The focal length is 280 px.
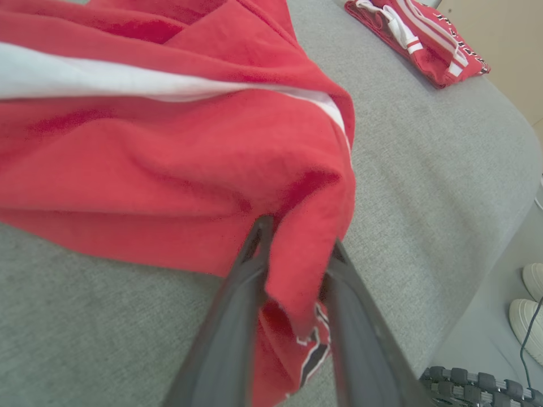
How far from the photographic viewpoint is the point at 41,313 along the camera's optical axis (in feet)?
0.35

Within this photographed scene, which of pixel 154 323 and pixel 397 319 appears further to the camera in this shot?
pixel 397 319

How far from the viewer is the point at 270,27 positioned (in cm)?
14.1

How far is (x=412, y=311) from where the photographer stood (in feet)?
0.56

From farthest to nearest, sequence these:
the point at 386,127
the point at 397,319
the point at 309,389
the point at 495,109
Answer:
the point at 495,109, the point at 386,127, the point at 397,319, the point at 309,389

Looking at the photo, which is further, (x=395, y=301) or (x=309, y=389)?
(x=395, y=301)

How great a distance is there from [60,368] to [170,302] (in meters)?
0.05

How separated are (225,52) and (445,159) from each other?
240mm

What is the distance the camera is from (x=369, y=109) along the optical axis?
0.25m

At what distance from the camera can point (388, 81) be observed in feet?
0.95

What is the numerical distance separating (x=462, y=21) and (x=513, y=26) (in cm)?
17.3

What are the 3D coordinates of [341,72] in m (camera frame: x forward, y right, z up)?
(0.265, 0.069, 0.127)

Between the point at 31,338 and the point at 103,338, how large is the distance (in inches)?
1.00

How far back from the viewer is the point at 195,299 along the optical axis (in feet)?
0.42

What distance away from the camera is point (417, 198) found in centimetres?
22.1

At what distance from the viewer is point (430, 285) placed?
0.18 meters

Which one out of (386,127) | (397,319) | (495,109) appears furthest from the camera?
(495,109)

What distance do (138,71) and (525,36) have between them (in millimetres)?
1351

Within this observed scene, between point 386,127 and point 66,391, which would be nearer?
point 66,391

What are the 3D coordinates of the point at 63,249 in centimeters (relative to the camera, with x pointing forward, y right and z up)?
(11.9, -9.0, -2.0)

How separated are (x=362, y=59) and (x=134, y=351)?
0.32m

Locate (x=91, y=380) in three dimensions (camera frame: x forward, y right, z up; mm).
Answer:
(103, -70, -69)

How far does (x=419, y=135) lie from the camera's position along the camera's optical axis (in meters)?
0.27
